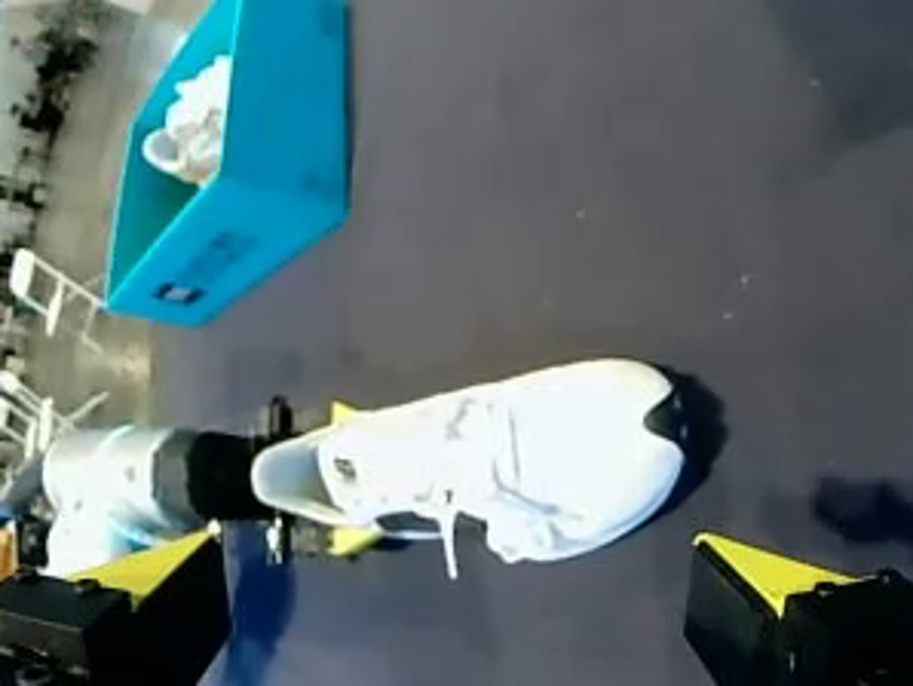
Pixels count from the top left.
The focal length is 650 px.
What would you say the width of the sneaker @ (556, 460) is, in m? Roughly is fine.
0.09 m.
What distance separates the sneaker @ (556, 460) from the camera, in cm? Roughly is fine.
31 cm.
